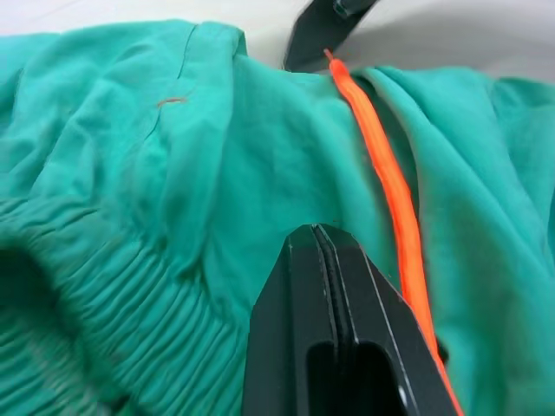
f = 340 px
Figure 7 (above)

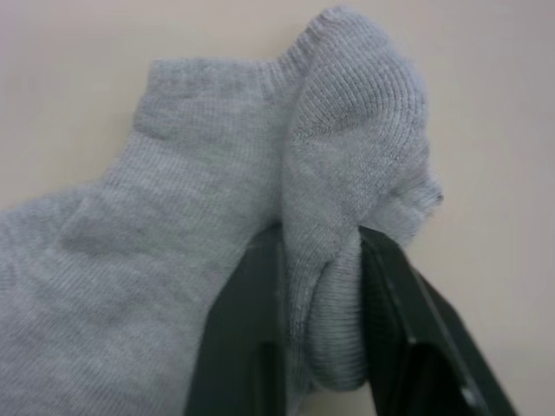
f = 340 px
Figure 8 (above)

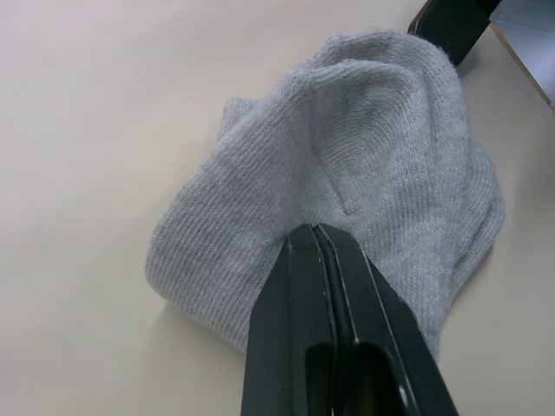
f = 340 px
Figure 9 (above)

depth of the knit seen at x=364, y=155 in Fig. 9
10.7 cm

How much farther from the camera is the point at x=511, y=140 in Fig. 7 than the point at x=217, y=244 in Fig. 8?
2.0 cm

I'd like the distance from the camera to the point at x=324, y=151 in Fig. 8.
8.3 cm

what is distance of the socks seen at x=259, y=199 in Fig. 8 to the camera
9.4 cm

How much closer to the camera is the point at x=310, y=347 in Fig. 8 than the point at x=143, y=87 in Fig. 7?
5.8 cm

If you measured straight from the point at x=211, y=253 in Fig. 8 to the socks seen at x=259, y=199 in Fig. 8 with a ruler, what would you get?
1.9 cm

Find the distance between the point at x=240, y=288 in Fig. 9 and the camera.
8.5 cm

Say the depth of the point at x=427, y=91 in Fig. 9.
10.5 cm

